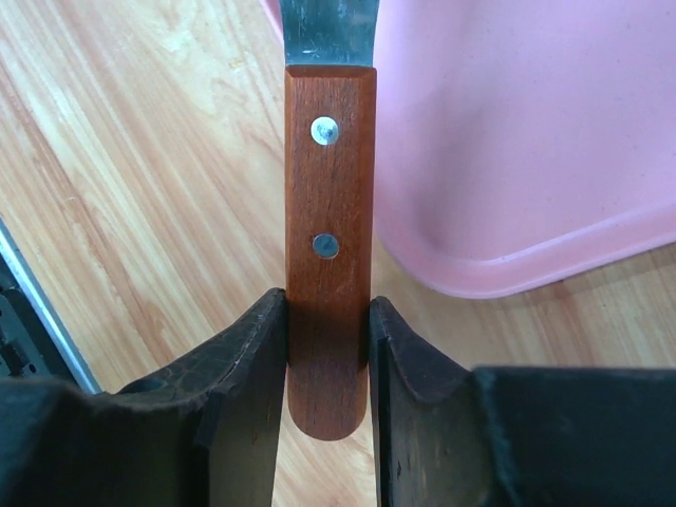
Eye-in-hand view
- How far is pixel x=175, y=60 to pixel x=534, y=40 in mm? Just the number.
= 137
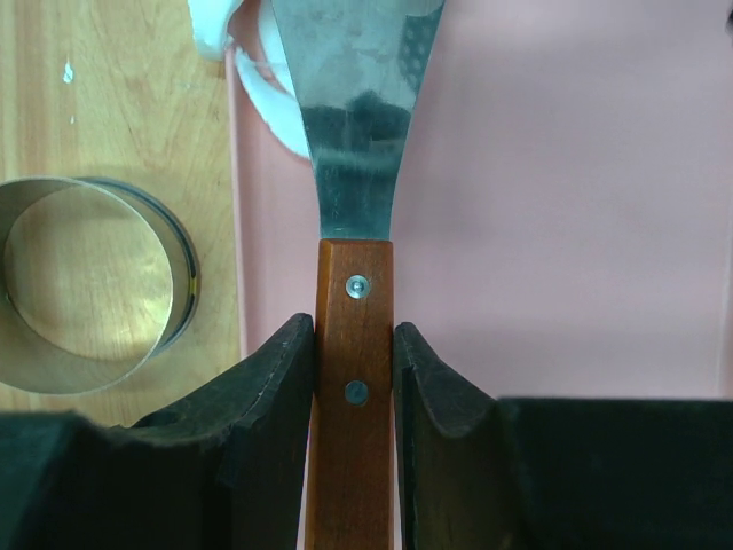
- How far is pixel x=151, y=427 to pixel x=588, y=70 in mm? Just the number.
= 203
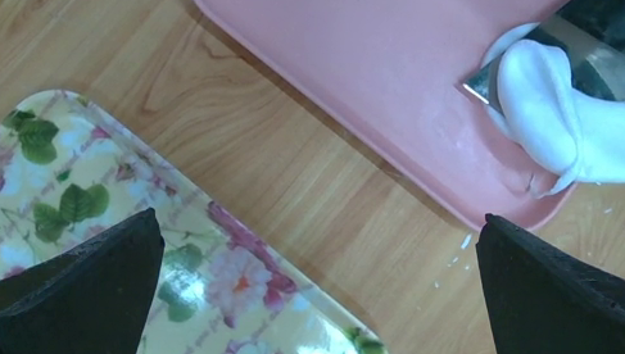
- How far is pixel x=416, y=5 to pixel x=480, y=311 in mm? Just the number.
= 158
